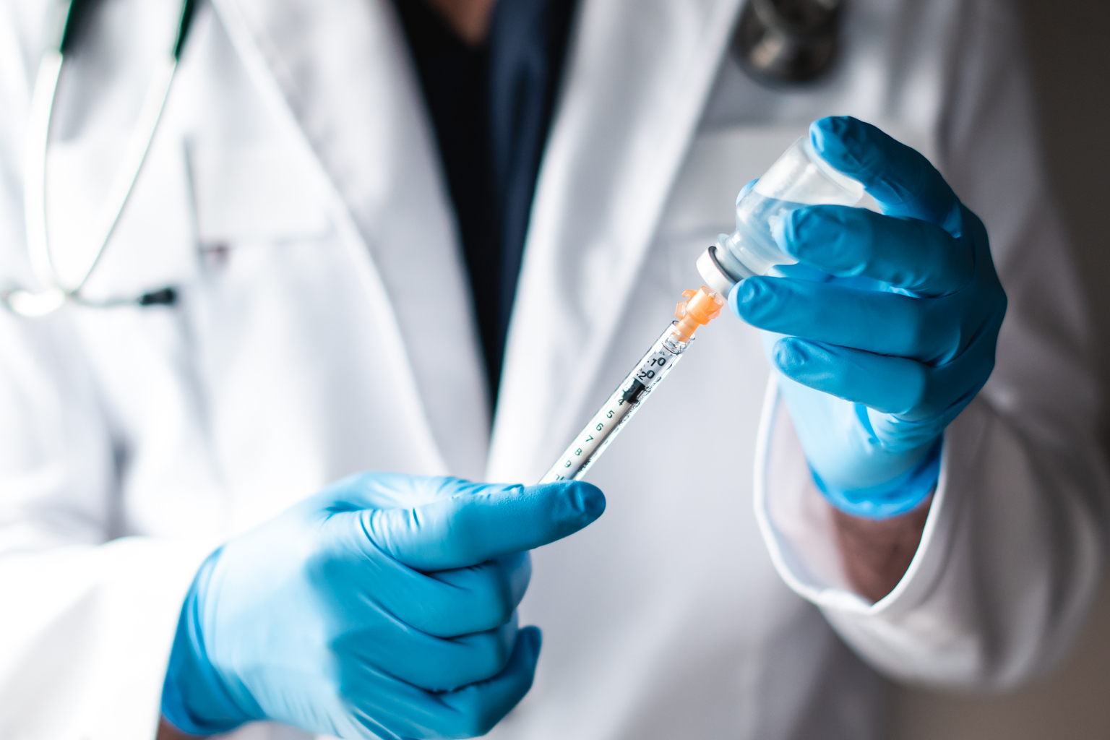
Estimate, in the real 3D scene, the distance from the surface at (337, 183) to the blue nitrile glove at (879, 321).
Answer:
roughly 0.194 m
How far back from the lens is the syringe at (637, 386)?
Answer:
roughly 0.282 m
Range to the blue nitrile glove at (879, 321)?
Answer:
roughly 0.251 m
Could you estimate how far the surface at (685, 62) is from the camera?
Answer:
roughly 0.351 m
Depth reading at the surface at (337, 183)?
Answer:
roughly 0.332 m
Depth to the surface at (775, 48), please.
Answer:
roughly 0.350 m
Please compute the straight-line distance between the syringe at (637, 386) and the surface at (946, 462).
Answer:
roughly 0.111 m
How far back from the lens is the surface at (946, 462)?
Answer:
roughly 0.306 m
